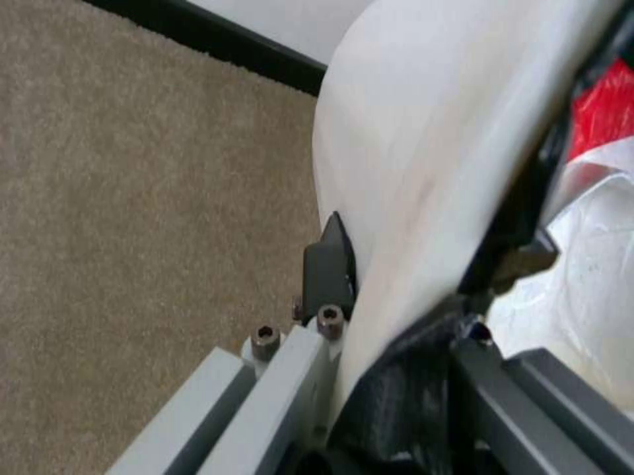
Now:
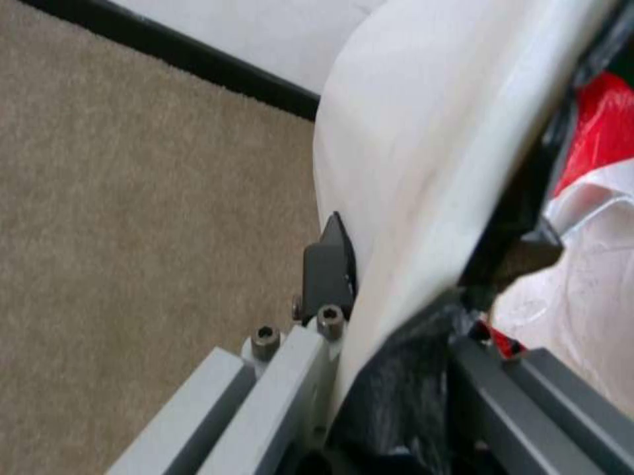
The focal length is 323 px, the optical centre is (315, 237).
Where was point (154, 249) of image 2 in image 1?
[116, 261]
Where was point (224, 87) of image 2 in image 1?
[207, 54]
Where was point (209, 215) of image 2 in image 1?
[186, 215]
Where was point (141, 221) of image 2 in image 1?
[100, 225]
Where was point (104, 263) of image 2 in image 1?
[51, 281]
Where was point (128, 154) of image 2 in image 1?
[84, 139]
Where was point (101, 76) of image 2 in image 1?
[48, 38]
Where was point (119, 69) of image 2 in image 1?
[73, 30]
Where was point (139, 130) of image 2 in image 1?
[99, 109]
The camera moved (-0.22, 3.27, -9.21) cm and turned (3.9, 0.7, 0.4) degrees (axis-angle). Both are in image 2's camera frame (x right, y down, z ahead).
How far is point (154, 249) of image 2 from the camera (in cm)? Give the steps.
Same point in image 1: (116, 261)
Lens distortion: small
With the camera's turn undone = (116, 261) rotated by (-3.9, -0.7, -0.4) degrees = (109, 285)
Shift in x = 109 - 154 = -45 px
Pixels from centre = 109 - 315 = -206 px
Depth = (focal length * move right - pixels from centre * move ahead) / shift = (323 * (-0.22) - (-206) * (-9.21)) / (-45) = (-71.06 - 1897.26) / (-45) = -1968.32 / (-45) = 43.7 cm
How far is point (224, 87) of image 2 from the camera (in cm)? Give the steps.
Same point in image 1: (207, 54)
Lens distortion: small, but non-square pixels can throw off triangulation
Depth: about 56.4 cm
